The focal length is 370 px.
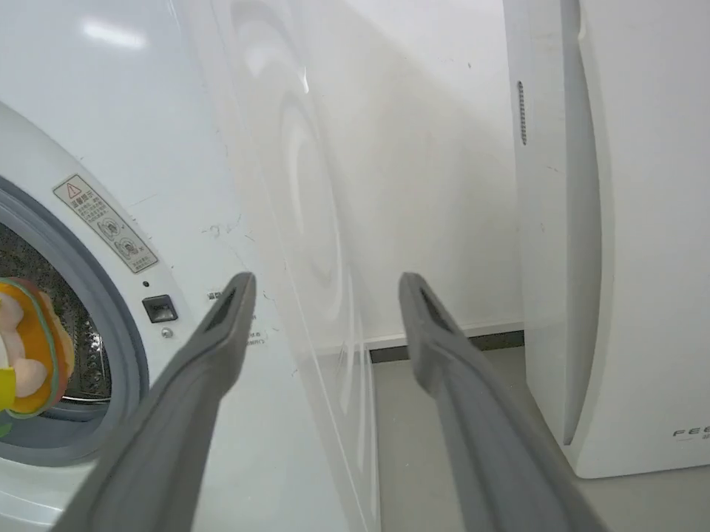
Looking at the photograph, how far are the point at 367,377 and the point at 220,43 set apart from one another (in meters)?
0.617

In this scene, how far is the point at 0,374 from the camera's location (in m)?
0.285

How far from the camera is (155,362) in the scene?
29.5 cm

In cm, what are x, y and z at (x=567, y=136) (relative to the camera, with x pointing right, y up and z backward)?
(21.8, 13.4, -39.0)

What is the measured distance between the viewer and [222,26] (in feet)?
0.733

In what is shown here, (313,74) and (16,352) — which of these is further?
(313,74)

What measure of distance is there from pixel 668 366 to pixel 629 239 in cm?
18.5

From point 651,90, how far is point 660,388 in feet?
1.159

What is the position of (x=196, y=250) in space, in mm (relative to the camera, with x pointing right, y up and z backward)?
(-104, 10, -230)

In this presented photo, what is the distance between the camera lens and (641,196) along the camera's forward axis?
370mm

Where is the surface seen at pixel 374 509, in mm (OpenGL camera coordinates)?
(27, -344, -513)

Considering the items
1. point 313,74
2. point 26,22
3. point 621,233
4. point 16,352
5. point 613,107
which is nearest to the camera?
point 26,22

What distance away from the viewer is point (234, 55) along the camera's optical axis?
0.802 feet

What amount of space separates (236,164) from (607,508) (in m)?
0.673

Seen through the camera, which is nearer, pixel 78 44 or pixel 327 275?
pixel 78 44

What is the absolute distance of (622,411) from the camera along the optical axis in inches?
19.35

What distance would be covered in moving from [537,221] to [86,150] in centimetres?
51.2

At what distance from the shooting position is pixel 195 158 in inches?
8.14

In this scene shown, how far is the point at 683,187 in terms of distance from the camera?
14.35 inches

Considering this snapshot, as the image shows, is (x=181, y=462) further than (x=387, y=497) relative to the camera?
No

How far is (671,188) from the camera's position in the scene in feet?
1.200

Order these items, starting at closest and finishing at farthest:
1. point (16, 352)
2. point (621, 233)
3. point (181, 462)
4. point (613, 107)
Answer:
point (181, 462)
point (16, 352)
point (613, 107)
point (621, 233)
